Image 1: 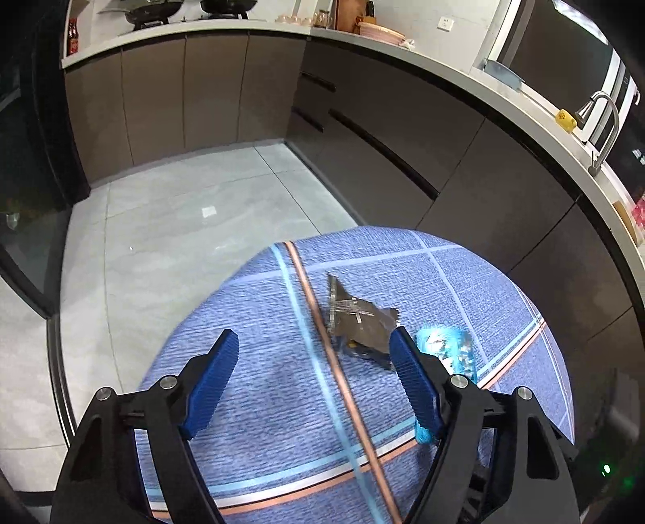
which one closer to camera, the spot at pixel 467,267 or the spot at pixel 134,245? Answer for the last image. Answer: The spot at pixel 467,267 is closer to the camera.
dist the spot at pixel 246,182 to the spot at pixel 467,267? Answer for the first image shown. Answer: 107.3 centimetres
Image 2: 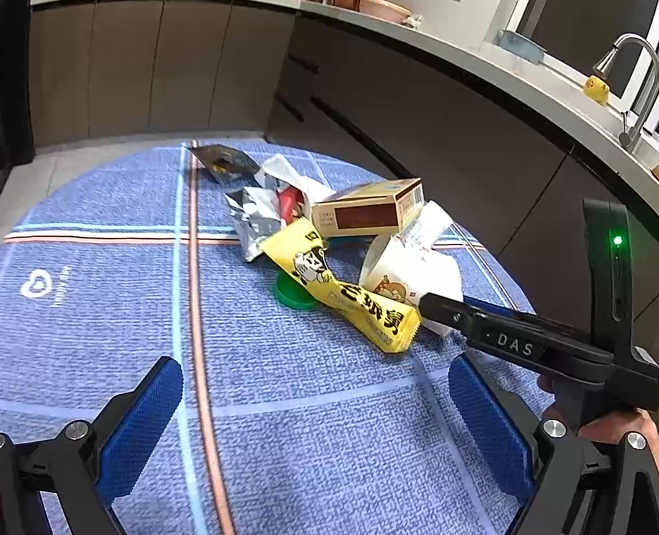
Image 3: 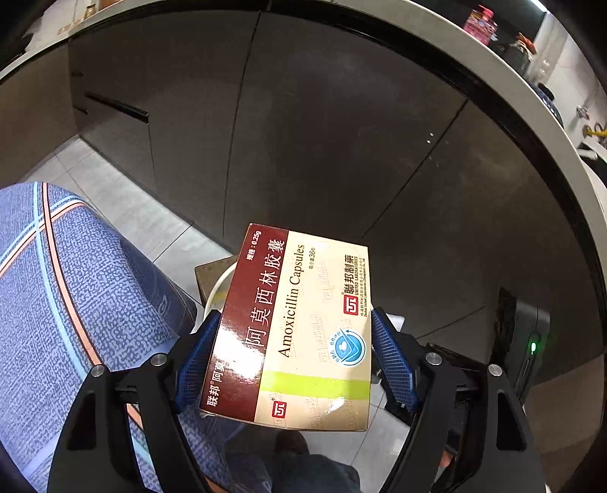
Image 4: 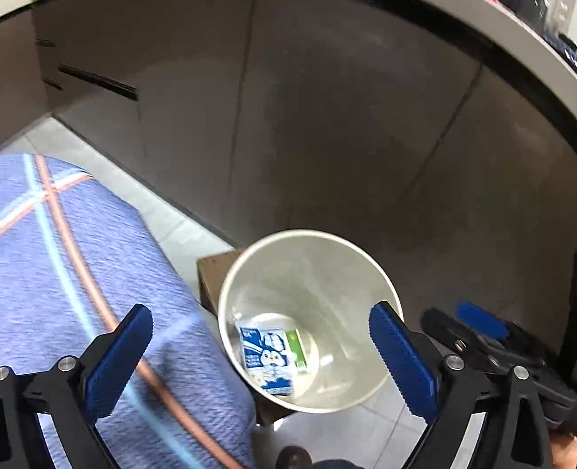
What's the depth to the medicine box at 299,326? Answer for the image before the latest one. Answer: 9.5 centimetres.
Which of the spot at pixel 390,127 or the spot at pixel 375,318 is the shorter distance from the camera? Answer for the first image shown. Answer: Pretty sure it's the spot at pixel 375,318.
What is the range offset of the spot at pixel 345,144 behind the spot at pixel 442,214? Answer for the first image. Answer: By about 26.5 centimetres.
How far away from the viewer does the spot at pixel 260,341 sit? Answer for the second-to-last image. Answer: Roughly 9.0 centimetres from the viewpoint.
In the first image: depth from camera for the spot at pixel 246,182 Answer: I'd estimate 110.3 centimetres.
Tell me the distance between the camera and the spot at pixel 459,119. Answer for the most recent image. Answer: Maybe 26.2 centimetres.
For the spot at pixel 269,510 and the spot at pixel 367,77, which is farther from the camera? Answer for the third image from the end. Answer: The spot at pixel 367,77 lies farther out.
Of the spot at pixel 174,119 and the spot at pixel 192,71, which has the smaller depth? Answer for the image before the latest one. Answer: Pretty sure it's the spot at pixel 192,71.
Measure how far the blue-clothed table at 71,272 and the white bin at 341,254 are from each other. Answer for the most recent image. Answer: I'd say 23.8 centimetres.
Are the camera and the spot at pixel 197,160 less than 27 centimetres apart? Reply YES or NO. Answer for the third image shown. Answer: NO
